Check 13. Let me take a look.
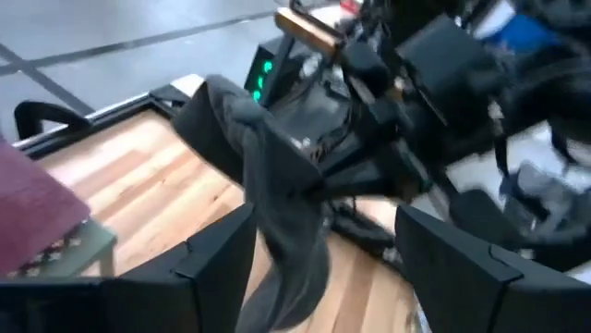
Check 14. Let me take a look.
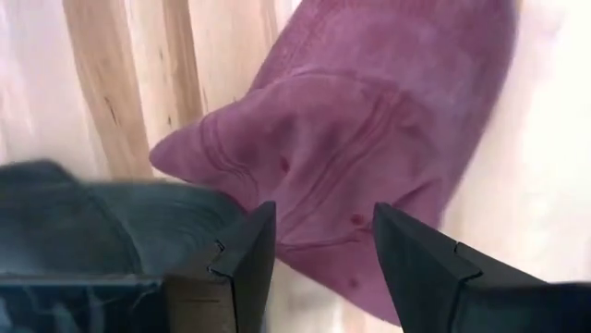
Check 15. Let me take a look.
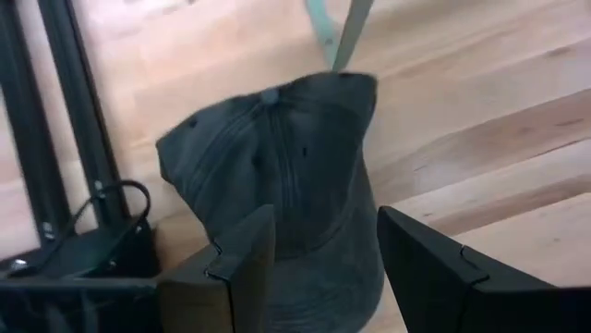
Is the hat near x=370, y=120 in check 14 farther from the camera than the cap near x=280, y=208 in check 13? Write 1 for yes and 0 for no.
0

